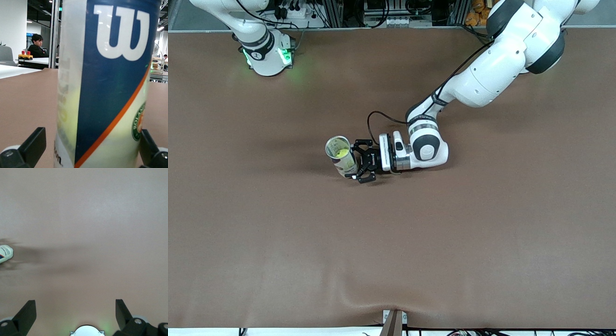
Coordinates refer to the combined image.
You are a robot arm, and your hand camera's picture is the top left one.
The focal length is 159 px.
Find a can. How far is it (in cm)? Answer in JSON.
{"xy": [109, 75], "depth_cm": 9.8}
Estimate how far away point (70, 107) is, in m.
0.107
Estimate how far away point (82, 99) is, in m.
0.103
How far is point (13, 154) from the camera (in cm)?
10.3
